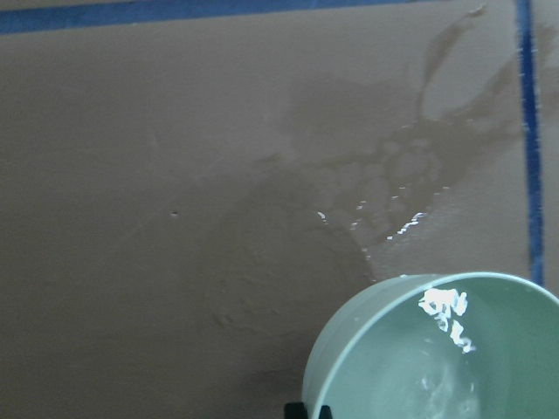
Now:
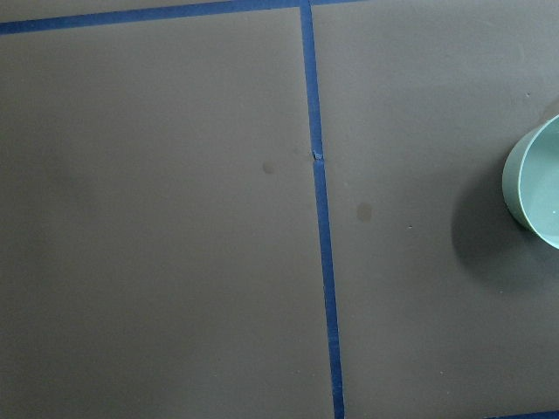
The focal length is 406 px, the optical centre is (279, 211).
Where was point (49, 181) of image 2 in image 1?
out of view
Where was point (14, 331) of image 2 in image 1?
out of view
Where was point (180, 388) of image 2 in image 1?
out of view
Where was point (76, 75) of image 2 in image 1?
out of view
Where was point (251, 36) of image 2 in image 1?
out of view
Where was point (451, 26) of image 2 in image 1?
[0, 99]
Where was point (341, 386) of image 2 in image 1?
out of view
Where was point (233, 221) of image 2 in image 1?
out of view
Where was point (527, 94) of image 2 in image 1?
[175, 213]
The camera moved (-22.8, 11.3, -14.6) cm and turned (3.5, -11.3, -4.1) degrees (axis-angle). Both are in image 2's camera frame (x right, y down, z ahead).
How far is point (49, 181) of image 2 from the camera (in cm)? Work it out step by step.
Match in image 1: out of view, so can't triangulate
Estimated depth: about 35.0 cm
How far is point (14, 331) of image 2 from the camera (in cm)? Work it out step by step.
Match in image 1: out of view, so can't triangulate
Estimated depth: about 36.0 cm
